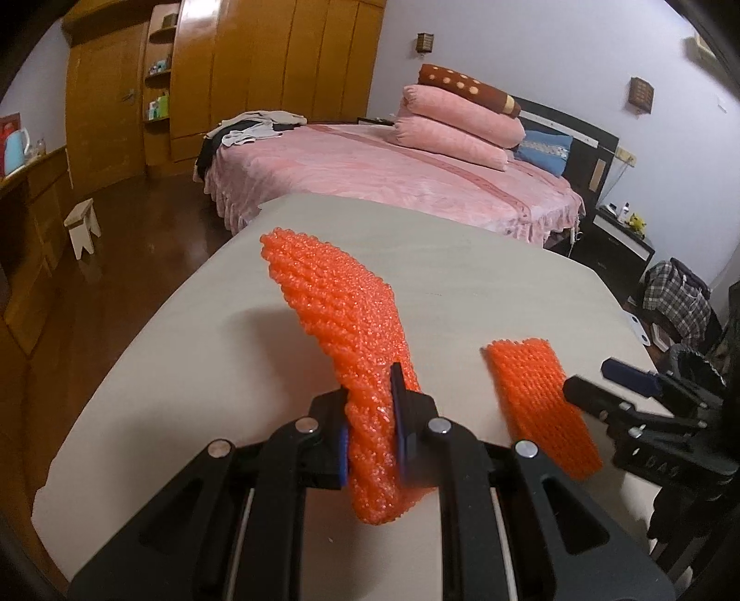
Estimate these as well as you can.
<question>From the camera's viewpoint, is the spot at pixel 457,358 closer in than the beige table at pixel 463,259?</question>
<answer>Yes</answer>
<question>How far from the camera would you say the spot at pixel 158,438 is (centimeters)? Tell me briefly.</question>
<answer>It's roughly 12.4 cm from the lens.</answer>
